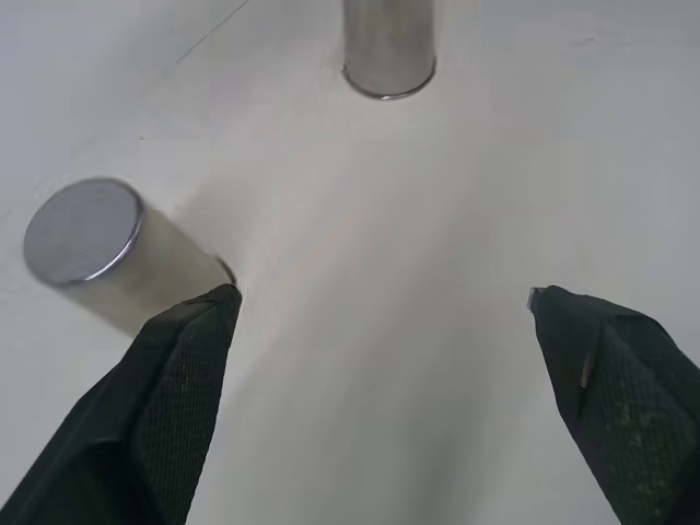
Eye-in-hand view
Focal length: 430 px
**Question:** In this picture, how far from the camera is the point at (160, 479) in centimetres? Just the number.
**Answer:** 6.2

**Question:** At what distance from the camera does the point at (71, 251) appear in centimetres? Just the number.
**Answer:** 14.7

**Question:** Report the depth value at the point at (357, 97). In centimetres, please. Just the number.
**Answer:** 27.0

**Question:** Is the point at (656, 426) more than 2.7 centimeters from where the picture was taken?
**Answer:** Yes

